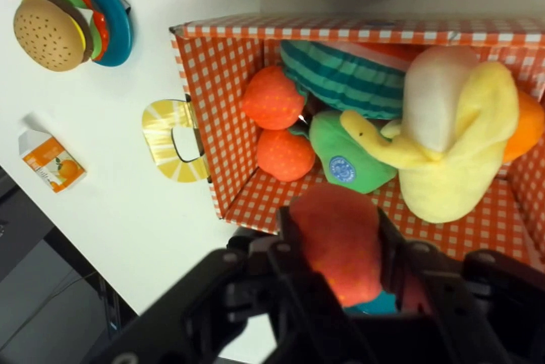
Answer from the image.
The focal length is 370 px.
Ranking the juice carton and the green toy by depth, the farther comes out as the juice carton.
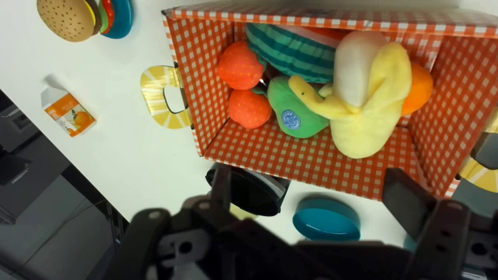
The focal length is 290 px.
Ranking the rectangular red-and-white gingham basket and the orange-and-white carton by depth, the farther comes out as the orange-and-white carton.
